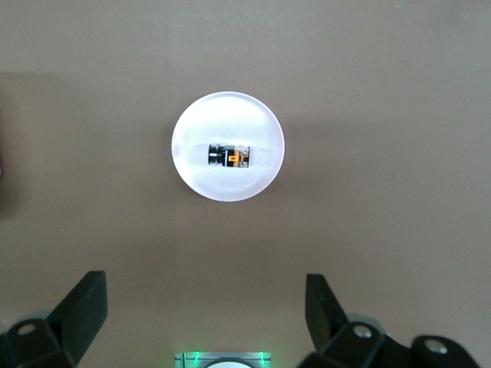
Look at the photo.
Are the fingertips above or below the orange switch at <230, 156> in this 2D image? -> below
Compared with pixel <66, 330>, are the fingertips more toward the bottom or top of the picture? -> top
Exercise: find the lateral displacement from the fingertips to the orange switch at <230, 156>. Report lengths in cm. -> right: 1.2
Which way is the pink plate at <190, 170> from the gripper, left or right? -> left
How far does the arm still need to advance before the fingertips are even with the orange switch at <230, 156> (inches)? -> 15.2
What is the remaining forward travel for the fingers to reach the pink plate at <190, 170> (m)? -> 0.422
